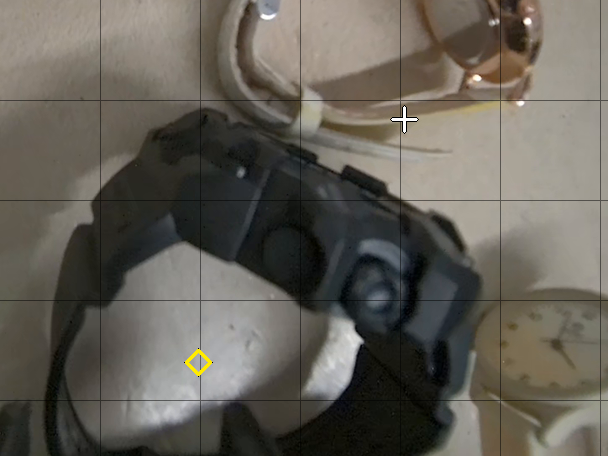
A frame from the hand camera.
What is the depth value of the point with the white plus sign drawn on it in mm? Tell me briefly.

I'd estimate 134 millimetres.

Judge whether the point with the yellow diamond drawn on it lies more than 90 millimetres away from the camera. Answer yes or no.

Yes.

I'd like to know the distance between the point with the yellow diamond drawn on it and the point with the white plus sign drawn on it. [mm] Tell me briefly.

~67 millimetres

